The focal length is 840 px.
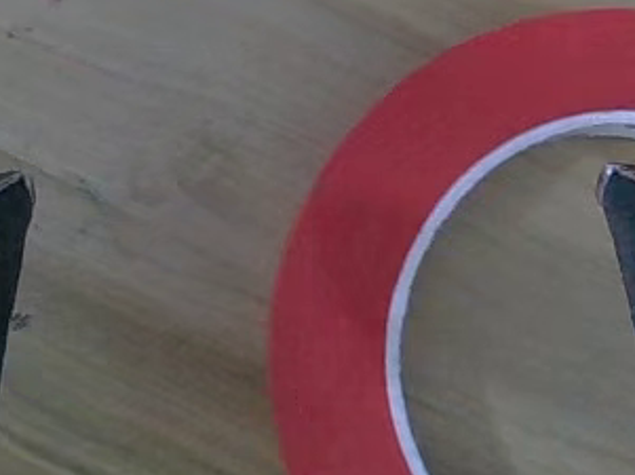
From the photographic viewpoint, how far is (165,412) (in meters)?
0.143

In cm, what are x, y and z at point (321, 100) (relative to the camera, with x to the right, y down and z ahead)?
(0.1, -2.5, 14.8)

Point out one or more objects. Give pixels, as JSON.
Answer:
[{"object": "red tape", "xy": [564, 340]}]

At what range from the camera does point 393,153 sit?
140mm

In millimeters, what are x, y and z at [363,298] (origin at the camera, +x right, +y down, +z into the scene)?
(7, 10, 138)

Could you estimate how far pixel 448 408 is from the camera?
147 mm

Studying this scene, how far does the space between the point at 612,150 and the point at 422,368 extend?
51 mm

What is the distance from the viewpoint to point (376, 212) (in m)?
0.139

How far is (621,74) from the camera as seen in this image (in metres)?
0.146

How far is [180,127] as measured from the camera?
0.145 metres

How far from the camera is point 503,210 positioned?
0.150 meters

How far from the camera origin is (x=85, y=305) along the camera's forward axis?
0.465 feet

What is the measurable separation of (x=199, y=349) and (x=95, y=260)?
23 mm

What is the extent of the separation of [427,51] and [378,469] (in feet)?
0.235

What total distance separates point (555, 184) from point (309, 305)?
0.162 ft
